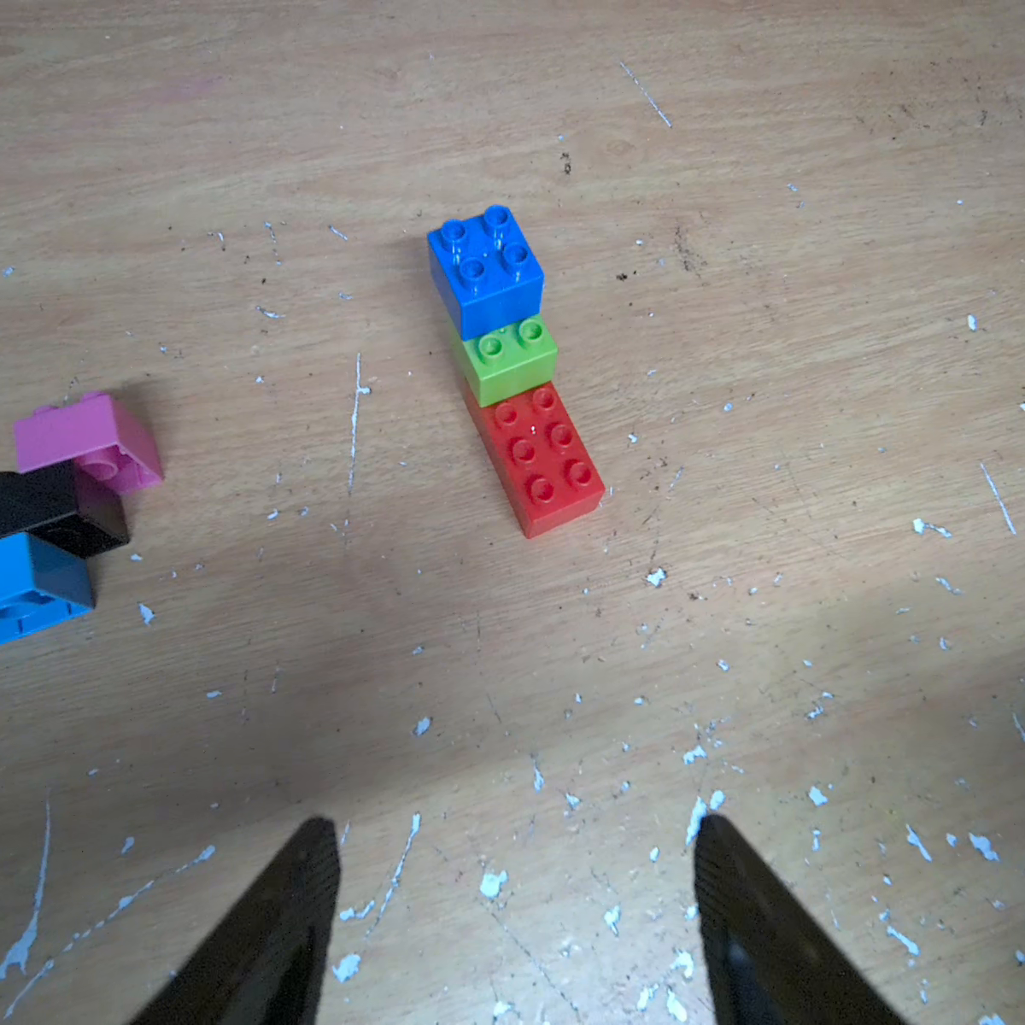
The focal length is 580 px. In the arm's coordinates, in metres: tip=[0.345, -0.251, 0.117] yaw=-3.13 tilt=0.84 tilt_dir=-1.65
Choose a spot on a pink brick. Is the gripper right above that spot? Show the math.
Pink brick: at (87, 432)
Going straight down, the gripper lands at: (468, 797)
Gap right in the picture ≈ -0.132 m
Gap up in the picture ≈ 0.109 m
Picture right, in the arm's axes = (cos(yaw), sin(yaw)) = (cos(-3.13), sin(-3.13)) = (-1.000, -0.012)
Picture up, in the arm's axes = (-sin(yaw), cos(yaw)) = (0.012, -1.000)
Move = gap right × picture right + gap up × picture up = -0.132 × (-1.000, -0.012) + 0.109 × (0.012, -1.000) = (0.133, -0.107) m
Goal = tip + move = (0.345, -0.251) + (0.133, -0.107) = (0.478, -0.358) m
Distance to move = √(0.133² + (-0.107)²) = 0.171 m
Lined up (within 0.02 m)? 0.171 ≥ 0.02, so no
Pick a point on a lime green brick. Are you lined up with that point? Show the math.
Lime green brick: at (509, 360)
Going straight down, the gripper lands at: (468, 797)
Gap right in the picture ≈ 0.010 m
Gap up in the picture ≈ 0.137 m
Picture right, in the arm's axes = (cos(yaw), sin(yaw)) = (cos(-3.13), sin(-3.13)) = (-1.000, -0.012)
Picture up, in the arm's axes = (-sin(yaw), cos(yaw)) = (0.012, -1.000)
Move = gap right × picture right + gap up × picture up = 0.010 × (-1.000, -0.012) + 0.137 × (0.012, -1.000) = (-0.008, -0.137) m
Goal = tip + move = (0.345, -0.251) + (-0.008, -0.137) = (0.337, -0.388) m
Distance to move = √((-0.008)² + (-0.137)²) = 0.137 m
Lined up (within 0.02 m)? 0.137 ≥ 0.02, so no
